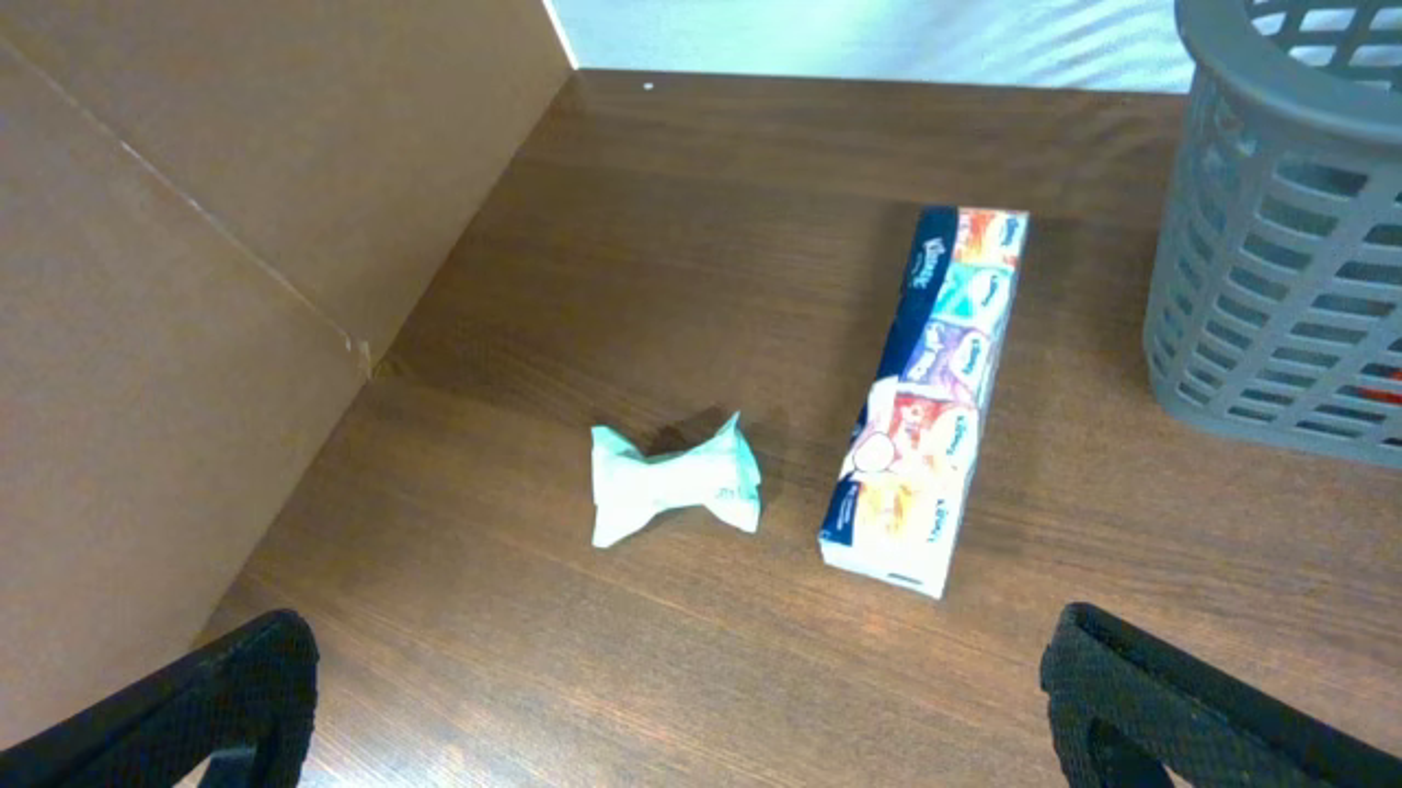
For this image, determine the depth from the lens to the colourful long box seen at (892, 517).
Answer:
0.407 m.
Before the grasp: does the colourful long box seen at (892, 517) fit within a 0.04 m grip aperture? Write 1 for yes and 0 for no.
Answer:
0
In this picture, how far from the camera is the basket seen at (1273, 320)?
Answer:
0.310 m.
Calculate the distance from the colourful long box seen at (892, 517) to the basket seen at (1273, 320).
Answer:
0.201 m.
